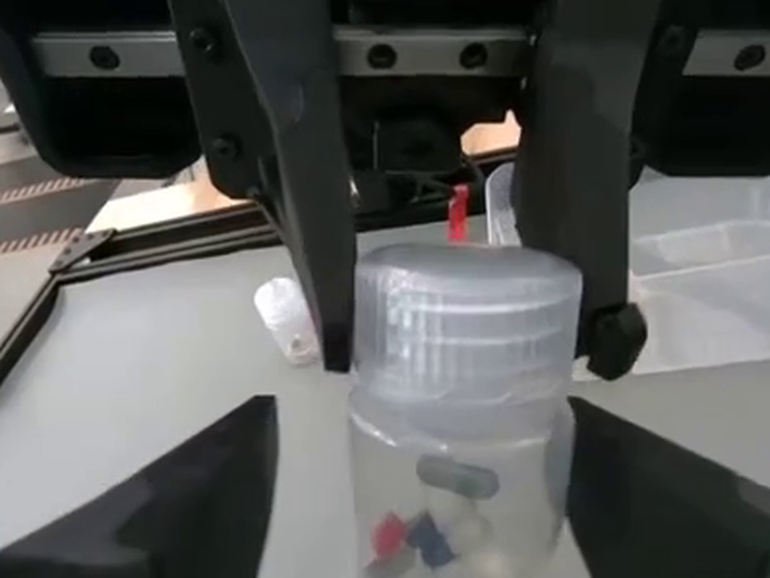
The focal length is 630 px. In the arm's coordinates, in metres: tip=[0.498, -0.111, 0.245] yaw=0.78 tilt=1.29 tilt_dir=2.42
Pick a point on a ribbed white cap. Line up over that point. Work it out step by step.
Ribbed white cap: pixel (467, 308)
Spot straight below the gripper: (417, 421)
Gap right in the image ≈ 0.013 m
Gap up in the image ≈ -0.008 m, after correcting for the viewing angle (in raw pixels, the point is above the landing spot)
Image right, in the arm's axes = (cos(yaw), sin(yaw)) = (cos(0.78), sin(0.78)) = (0.711, 0.703)
Image up, in the arm's axes = (-sin(yaw), cos(yaw)) = (-0.703, 0.711)
Move = gap right × image right + gap up × image up = 0.013 × (0.711, 0.703) + (-0.008) × (-0.703, 0.711) = (0.015, 0.003) m
Target = tip + move = (0.498, -0.111) + (0.015, 0.003) = (0.513, -0.108) m
Length of the move = √(0.015² + 0.003²) = 0.015 m
Lined up to begin with (within 0.02 m)? 0.015 < 0.02, so yes
